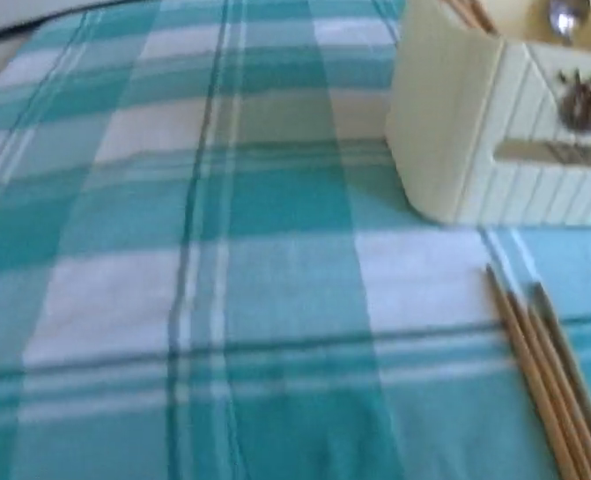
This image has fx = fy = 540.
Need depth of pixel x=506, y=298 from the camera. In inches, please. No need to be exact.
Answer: 11 in
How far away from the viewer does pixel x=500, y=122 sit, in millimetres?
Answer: 267 mm
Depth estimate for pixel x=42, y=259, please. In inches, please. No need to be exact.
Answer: 12 in
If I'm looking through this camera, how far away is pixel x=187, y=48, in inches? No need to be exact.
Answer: 20 in
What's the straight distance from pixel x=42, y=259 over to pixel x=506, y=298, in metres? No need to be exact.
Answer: 0.27 m
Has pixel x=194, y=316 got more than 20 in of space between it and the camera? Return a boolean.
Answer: False
